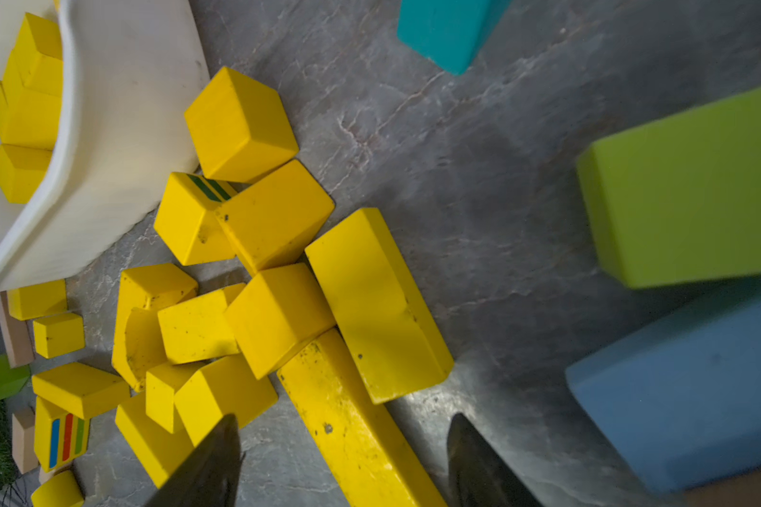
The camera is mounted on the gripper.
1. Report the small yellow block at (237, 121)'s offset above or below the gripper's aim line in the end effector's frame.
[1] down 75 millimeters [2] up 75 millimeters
[2] up 75 millimeters
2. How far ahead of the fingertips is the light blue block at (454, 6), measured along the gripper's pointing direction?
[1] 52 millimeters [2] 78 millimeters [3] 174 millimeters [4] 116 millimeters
[1] 52 millimeters
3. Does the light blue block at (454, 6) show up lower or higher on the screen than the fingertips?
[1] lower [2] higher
[2] higher
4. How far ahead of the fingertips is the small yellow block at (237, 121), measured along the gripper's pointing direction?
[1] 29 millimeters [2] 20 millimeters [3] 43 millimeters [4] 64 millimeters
[4] 64 millimeters
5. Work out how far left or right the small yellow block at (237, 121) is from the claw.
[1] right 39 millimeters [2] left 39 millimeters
[2] left 39 millimeters
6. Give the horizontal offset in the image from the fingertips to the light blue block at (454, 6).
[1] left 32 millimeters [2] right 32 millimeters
[2] right 32 millimeters
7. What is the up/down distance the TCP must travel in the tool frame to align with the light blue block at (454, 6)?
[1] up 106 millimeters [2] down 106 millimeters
[1] up 106 millimeters
